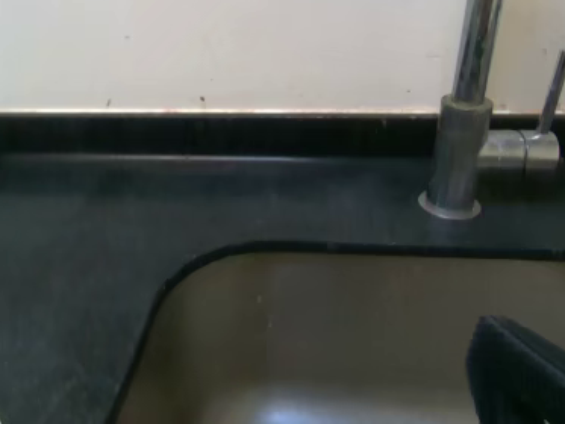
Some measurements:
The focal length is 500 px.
how far away is the faucet from the camera in this shot
Use inches. Number only. Answer: 15.0
left or right of the jaws: the faucet Answer: right
